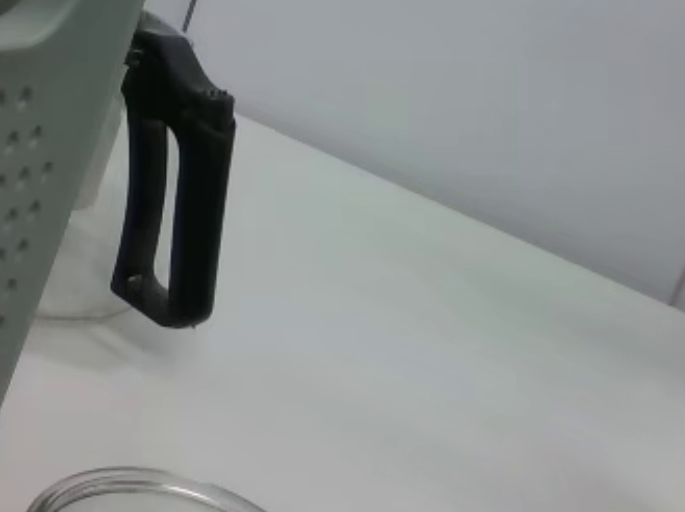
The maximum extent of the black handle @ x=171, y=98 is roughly eleven centimetres.
